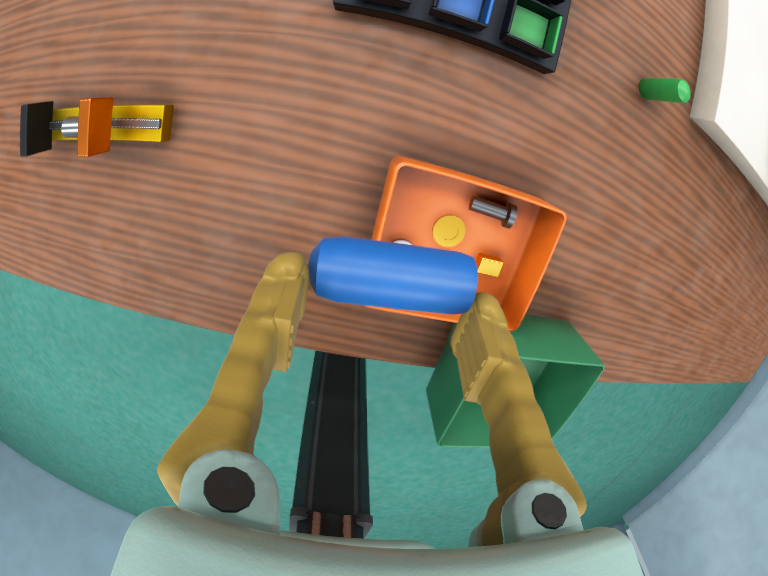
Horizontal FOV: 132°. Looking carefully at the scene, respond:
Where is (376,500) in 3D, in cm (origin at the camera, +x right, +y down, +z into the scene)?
(-5.2, 146.3, 198.5)

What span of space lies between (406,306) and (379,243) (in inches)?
1.02

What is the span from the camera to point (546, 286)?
0.355 meters

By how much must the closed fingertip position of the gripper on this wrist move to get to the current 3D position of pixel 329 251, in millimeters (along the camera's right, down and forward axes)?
(-20, -21, -16)

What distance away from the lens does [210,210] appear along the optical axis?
11.50 inches

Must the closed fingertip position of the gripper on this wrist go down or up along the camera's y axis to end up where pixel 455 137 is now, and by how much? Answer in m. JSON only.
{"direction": "up", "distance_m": 0.142}

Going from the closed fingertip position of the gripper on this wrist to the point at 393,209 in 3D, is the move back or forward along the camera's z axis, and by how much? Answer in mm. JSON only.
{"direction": "forward", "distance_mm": 167}

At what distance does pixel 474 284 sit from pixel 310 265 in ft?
0.204

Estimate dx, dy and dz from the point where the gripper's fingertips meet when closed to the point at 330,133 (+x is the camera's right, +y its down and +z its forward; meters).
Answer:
(-0.047, -0.142, 0.133)

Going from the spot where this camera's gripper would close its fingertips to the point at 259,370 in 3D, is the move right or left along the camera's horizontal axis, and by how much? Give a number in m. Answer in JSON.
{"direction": "left", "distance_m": 0.032}

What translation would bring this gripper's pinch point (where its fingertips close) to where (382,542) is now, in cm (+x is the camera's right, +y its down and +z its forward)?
(-0.2, 20.0, 8.3)

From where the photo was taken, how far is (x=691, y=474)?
2.468 m

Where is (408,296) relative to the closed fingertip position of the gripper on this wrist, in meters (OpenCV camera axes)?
(0.009, -0.004, -0.013)

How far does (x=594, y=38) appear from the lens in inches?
8.74

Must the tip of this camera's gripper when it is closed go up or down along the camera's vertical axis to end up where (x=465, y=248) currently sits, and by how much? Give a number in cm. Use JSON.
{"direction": "up", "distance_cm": 4.7}

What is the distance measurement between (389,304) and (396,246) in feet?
0.072

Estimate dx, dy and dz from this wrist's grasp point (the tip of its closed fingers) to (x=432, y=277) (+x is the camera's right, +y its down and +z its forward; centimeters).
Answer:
(1.7, -1.1, -1.4)

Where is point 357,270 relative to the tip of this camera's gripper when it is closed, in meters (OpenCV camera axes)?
(-0.010, -0.014, -0.017)

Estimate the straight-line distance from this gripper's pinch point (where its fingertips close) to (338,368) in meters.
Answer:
0.587

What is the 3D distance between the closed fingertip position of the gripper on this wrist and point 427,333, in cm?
24.8
